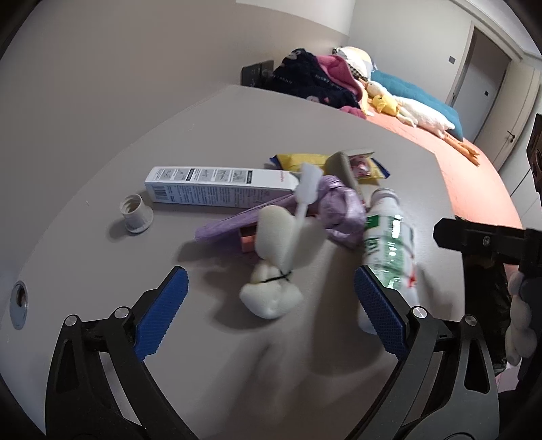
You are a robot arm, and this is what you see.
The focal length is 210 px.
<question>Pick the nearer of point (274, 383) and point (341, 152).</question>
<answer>point (274, 383)</answer>
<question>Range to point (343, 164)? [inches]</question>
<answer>7.4in</answer>
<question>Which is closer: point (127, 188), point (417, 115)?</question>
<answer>point (127, 188)</answer>
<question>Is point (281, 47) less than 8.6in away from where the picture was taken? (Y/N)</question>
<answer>N</answer>
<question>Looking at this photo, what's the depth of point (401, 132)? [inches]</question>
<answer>40.1in</answer>
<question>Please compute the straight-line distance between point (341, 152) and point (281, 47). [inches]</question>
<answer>24.0in</answer>
